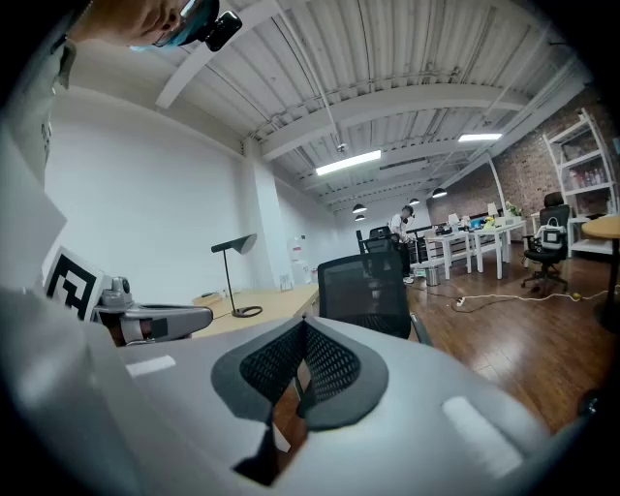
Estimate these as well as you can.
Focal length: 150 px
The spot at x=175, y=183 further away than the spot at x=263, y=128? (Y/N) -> N
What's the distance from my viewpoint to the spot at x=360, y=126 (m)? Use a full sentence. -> From where the picture was taken, the spot at x=360, y=126 is about 2.13 m away.
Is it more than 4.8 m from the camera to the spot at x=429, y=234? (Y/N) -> N
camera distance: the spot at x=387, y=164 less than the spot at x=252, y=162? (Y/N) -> N
